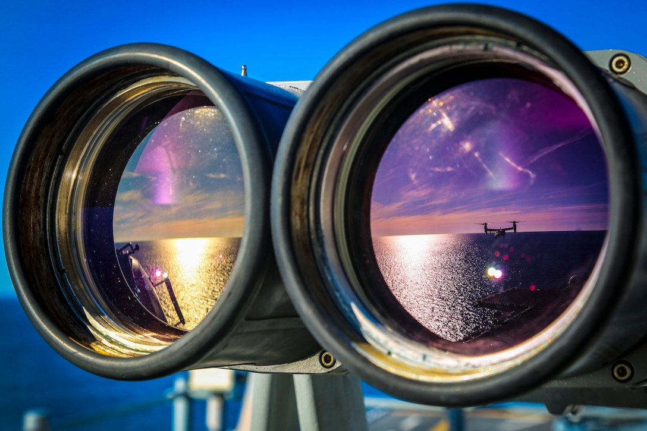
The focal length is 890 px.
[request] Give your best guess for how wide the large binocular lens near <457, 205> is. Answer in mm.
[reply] 165 millimeters
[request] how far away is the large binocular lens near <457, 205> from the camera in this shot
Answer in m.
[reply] 0.391 meters
